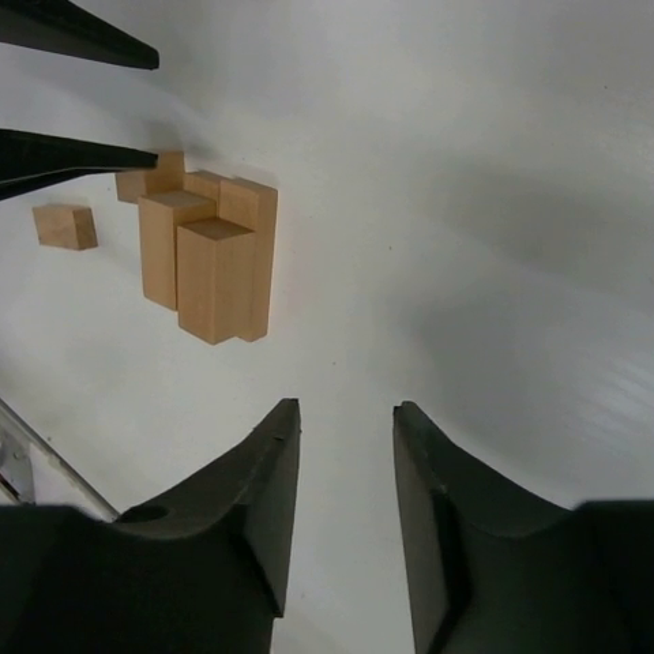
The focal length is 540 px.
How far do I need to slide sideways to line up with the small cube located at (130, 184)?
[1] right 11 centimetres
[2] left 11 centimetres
[2]
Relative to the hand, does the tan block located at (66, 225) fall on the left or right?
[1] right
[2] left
[2]
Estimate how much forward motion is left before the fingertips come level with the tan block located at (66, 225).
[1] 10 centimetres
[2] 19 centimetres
[2]
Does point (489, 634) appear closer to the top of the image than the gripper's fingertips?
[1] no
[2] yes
[1]
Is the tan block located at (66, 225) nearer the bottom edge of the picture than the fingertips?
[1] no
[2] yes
[1]
